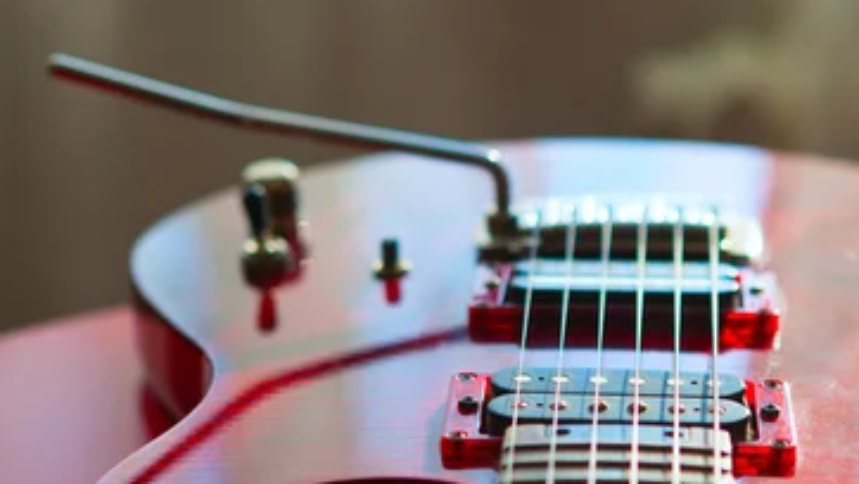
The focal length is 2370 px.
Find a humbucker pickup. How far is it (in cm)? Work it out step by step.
Position in the image: (618, 411)
Edges: (447, 406), (788, 416)
Size in pixels = √((788 − 447)² + (416 − 406)²) = 341 px
True size ≈ 9.2 cm
Depth = focal length × true size / size in pixels = 2370 × 9.2 / 341 = 63.9 cm
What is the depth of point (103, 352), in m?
0.815
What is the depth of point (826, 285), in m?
0.751
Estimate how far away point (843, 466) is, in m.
0.621
